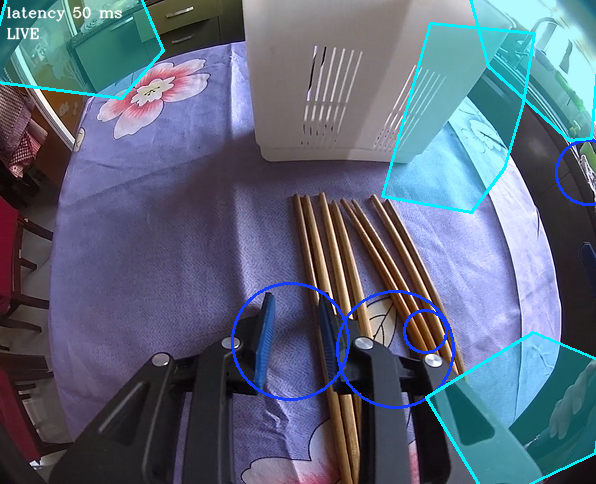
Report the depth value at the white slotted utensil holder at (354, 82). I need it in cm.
Looks like 9.5 centimetres.

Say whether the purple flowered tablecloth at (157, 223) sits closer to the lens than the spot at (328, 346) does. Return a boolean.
False

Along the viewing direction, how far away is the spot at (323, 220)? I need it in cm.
About 15.0 centimetres from the camera.

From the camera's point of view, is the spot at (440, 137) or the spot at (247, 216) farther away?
The farther one is the spot at (440, 137).

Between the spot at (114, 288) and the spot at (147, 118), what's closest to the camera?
The spot at (114, 288) is nearer.

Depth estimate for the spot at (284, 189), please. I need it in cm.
About 15.6 centimetres from the camera.

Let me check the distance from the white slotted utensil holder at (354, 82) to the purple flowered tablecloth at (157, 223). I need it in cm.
About 15.5 centimetres.

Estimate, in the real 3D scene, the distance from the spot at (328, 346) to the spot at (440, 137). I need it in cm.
I get 24.2 centimetres.

